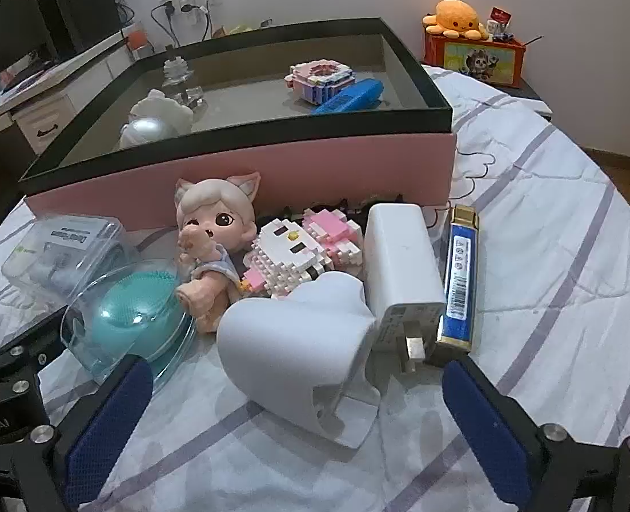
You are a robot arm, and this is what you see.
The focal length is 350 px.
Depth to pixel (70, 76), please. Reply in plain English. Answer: The distance between the lens and pixel (70, 76) is 80.9 cm.
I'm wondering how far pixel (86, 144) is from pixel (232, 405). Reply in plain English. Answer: Pixel (232, 405) and pixel (86, 144) are 26.1 cm apart.
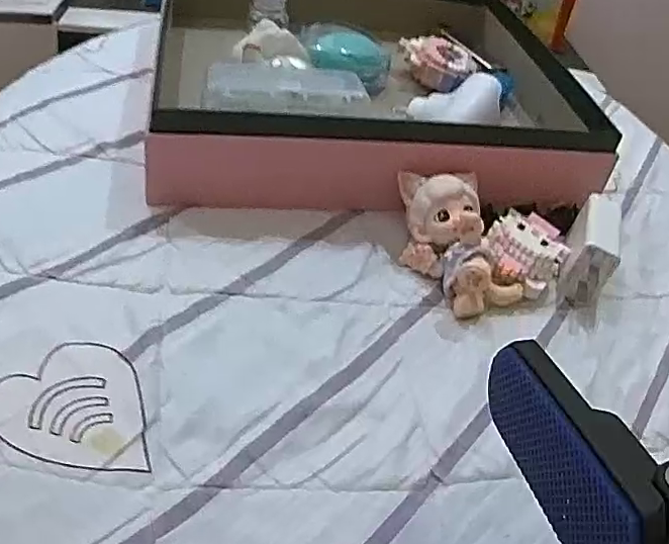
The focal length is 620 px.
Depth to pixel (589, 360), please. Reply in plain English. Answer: The distance between the lens and pixel (589, 360) is 30.0 cm.
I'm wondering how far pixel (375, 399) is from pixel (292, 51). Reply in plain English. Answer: Pixel (292, 51) and pixel (375, 399) are 22.2 cm apart.
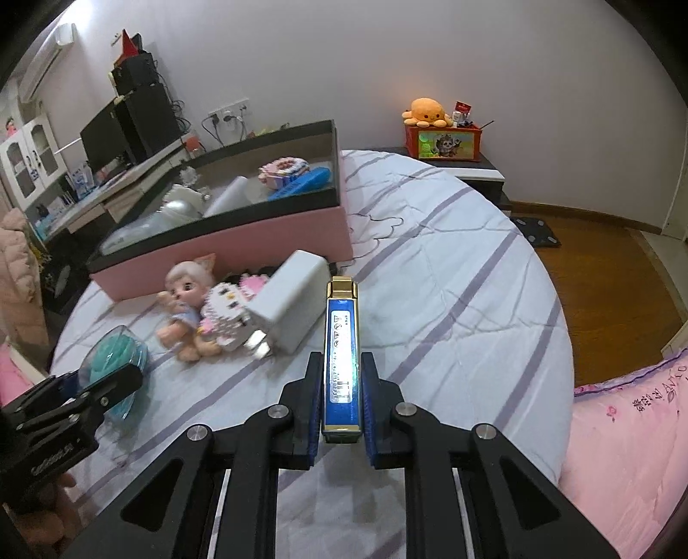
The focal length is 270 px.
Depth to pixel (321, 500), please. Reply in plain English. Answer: The distance between the lens and pixel (321, 500) is 9.5 cm.
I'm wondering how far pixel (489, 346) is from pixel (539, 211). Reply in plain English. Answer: Pixel (539, 211) and pixel (489, 346) are 172.4 cm apart.
